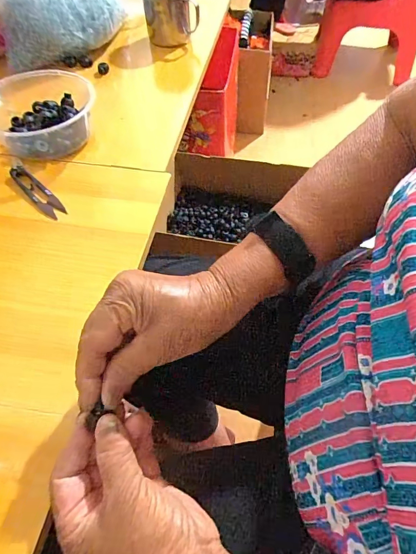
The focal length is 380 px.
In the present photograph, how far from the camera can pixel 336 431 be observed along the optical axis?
9.08 inches

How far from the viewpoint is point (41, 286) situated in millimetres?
389

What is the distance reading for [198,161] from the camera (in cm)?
88.0

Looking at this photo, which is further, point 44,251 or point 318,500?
point 44,251

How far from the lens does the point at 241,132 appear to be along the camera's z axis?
1.328 m

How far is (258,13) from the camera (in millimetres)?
1161

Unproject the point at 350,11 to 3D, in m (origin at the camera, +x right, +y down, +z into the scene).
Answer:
(0.538, -1.009, 1.339)

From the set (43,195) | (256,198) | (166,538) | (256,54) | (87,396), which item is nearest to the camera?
(166,538)

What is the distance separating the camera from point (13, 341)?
35.7 cm

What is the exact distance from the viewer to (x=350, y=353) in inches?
9.41

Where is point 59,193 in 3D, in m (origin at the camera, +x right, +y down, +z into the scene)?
(-0.175, -0.101, 0.457)

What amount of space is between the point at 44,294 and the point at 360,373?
0.984 ft

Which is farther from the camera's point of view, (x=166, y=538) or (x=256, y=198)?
(x=256, y=198)

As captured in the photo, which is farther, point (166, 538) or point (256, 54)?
point (256, 54)

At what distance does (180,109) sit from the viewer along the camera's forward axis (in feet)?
2.442

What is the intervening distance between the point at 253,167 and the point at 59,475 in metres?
0.765

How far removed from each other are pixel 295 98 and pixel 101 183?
1.376m

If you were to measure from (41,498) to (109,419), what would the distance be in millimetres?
82

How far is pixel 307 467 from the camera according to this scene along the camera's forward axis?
0.822 feet

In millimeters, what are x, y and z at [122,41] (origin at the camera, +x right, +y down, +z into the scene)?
(-160, -446, 702)

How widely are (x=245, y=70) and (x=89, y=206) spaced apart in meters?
0.942

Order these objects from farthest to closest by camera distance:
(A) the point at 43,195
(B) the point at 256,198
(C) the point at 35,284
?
(B) the point at 256,198
(A) the point at 43,195
(C) the point at 35,284

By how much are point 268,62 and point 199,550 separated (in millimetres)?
1287
